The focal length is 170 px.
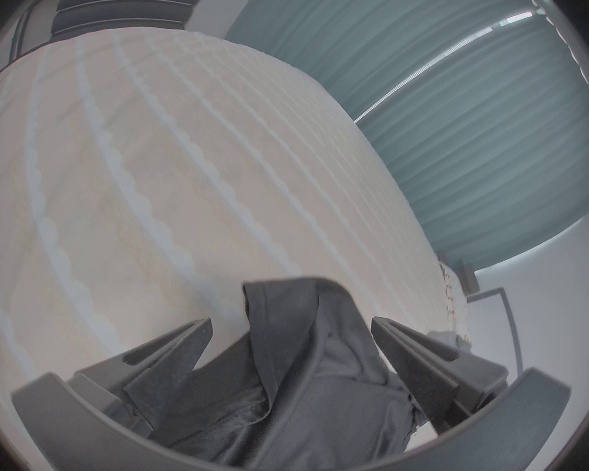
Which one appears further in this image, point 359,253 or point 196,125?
point 359,253

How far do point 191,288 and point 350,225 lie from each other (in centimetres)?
26.7

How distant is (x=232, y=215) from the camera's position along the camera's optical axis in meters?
0.162

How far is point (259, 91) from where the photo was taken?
1.009 feet

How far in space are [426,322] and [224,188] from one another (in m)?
0.654

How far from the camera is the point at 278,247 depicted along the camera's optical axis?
183 millimetres

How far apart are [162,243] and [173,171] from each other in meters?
0.071

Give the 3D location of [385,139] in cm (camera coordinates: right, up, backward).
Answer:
(67.4, 70.6, -109.8)

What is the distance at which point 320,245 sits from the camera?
0.753 feet

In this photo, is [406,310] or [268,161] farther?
[406,310]

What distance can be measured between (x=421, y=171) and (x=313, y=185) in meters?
1.276

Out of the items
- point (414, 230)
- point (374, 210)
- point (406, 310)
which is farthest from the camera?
point (414, 230)

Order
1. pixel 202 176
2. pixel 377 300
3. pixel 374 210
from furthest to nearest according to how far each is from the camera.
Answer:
pixel 374 210
pixel 377 300
pixel 202 176

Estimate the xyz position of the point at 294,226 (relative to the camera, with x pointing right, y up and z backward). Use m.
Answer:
(0.000, 0.011, -0.211)

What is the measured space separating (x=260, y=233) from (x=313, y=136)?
1.019 ft

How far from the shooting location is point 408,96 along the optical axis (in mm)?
852

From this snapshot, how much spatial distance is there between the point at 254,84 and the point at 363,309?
1.626ft

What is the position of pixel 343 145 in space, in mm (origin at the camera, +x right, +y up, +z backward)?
(156, 286, -502)

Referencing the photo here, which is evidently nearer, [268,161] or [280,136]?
[268,161]

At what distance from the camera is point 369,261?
12.05 inches

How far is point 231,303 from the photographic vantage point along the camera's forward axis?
13.0cm

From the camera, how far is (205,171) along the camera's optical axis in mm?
159

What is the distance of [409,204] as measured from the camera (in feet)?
4.065
